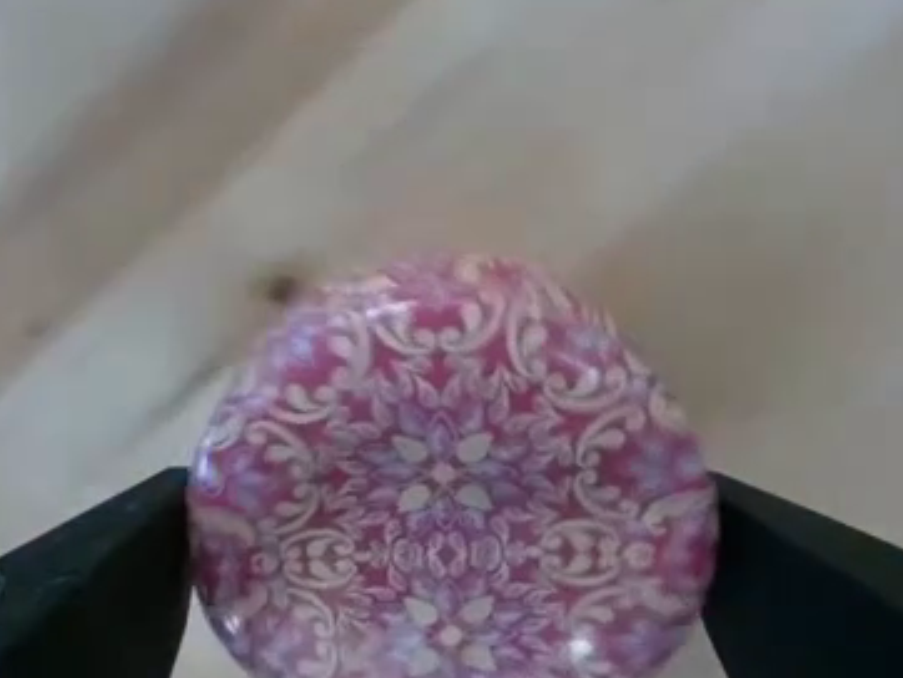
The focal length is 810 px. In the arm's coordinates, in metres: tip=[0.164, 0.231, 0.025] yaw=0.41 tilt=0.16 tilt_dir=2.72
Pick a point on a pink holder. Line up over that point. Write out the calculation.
Pink holder: at (452, 497)
Spot straight below the gripper: (447, 525)
Gap right in the picture ≈ 0.001 m
Gap up in the picture ≈ 0.013 m
Picture right, in the arm's axes = (cos(yaw), sin(yaw)) = (cos(0.41), sin(0.41)) = (0.917, 0.399)
Picture up, in the arm's axes = (-sin(yaw), cos(yaw)) = (-0.399, 0.917)
Move = gap right × picture right + gap up × picture up = 0.001 × (0.917, 0.399) + 0.013 × (-0.399, 0.917) = (-0.004, 0.012) m
Target = tip + move = (0.164, 0.231) + (-0.004, 0.012) = (0.160, 0.243) m
Distance to move = √((-0.004)² + 0.012²) = 0.013 m
Lined up before the move (within 0.02 m)? 0.013 < 0.02, so yes
